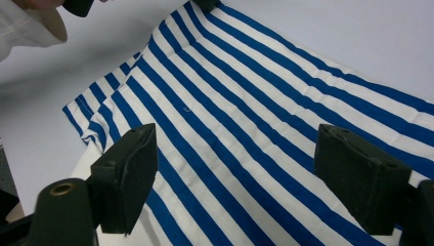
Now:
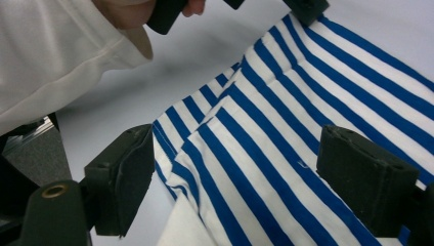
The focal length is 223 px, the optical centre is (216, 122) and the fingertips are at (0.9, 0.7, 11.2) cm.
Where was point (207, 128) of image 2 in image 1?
[118, 92]
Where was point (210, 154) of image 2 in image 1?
[118, 111]
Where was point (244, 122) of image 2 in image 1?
[145, 84]
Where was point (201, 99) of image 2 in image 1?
[119, 74]
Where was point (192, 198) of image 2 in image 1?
[99, 142]
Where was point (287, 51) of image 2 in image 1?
[186, 31]
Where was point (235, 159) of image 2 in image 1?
[135, 111]
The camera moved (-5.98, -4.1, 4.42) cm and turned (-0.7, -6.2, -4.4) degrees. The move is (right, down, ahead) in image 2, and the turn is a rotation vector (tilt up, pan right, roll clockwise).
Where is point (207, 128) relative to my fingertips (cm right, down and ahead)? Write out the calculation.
In image 1: (118, 92)
Lens distortion: small
With the camera's turn undone = (118, 92) rotated by (0.7, 6.2, 4.4) degrees = (148, 84)
Parallax in x = 148 - 207 = -59 px
Pixels from centre = 148 - 216 = -68 px
Depth = (focal length * move right - pixels from centre * move ahead) / parallax = (223 * (-5.98) - (-68) * 4.42) / (-59) = (-1333.54 - (-300.56)) / (-59) = -1032.98 / (-59) = 17.5 cm
Right of the camera = (x - centre x) * depth / focal length = (207 - 216) * 17.5 / 223 = -0.7 cm
Down from the camera = (y - centre y) * depth / focal length = (128 - 122) * 17.5 / 223 = 0.5 cm
From the fingertips = (right, down, depth) - fingertips = (-0.7, 0.5, 17.5) - (0.9, 0.7, 11.2) = (-1.6, -0.2, 6.3) cm
Between the fingers? no
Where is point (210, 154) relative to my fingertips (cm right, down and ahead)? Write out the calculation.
In image 1: (118, 111)
Lens distortion: small
With the camera's turn undone = (118, 111) rotated by (0.7, 6.2, 4.4) degrees = (147, 102)
Parallax in x = 147 - 210 = -63 px
Pixels from centre = 147 - 216 = -69 px
Depth = (focal length * move right - pixels from centre * move ahead) / parallax = (223 * (-5.98) - (-69) * 4.42) / (-63) = (-1333.54 - (-304.98)) / (-63) = -1028.56 / (-63) = 16.3 cm
Right of the camera = (x - centre x) * depth / focal length = (210 - 216) * 16.3 / 223 = -0.4 cm
Down from the camera = (y - centre y) * depth / focal length = (154 - 122) * 16.3 / 223 = 2.3 cm
From the fingertips = (right, down, depth) - fingertips = (-0.4, 2.3, 16.3) - (0.9, 0.7, 11.2) = (-1.3, 1.6, 5.1) cm
Between the fingers? no
